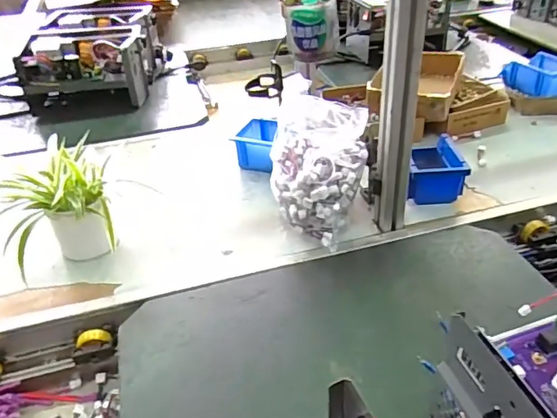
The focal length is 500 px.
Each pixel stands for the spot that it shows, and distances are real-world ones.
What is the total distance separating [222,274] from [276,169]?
0.200m

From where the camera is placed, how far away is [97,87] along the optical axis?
128.7 centimetres

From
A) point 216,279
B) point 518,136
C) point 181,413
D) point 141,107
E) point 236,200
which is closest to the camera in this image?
point 181,413

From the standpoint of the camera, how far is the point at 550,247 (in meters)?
0.806

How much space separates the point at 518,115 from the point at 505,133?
0.096 metres

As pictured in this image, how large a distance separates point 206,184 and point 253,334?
43.8cm

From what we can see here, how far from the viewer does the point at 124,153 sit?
3.430ft

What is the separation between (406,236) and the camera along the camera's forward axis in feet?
2.661

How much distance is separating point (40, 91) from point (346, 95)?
2.421 ft

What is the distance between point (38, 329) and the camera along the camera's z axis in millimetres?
731

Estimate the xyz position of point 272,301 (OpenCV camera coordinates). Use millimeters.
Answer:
(-8, 129, 704)

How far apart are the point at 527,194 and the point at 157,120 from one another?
2.729ft

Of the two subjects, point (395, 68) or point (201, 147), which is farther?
point (201, 147)

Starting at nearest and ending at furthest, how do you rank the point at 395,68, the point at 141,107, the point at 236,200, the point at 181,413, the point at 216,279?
the point at 181,413 → the point at 395,68 → the point at 216,279 → the point at 236,200 → the point at 141,107

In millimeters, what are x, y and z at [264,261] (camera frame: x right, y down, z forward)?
(-21, 82, 791)

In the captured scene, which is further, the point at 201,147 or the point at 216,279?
the point at 201,147

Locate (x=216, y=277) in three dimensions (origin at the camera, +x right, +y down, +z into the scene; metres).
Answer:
(-0.093, 0.103, 0.763)

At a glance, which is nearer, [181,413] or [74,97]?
[181,413]

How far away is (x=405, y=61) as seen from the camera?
0.662m

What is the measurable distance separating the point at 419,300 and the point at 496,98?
62.9cm

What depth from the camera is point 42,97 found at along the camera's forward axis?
130.7cm

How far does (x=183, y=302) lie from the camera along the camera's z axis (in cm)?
71.4

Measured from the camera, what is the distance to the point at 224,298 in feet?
2.359
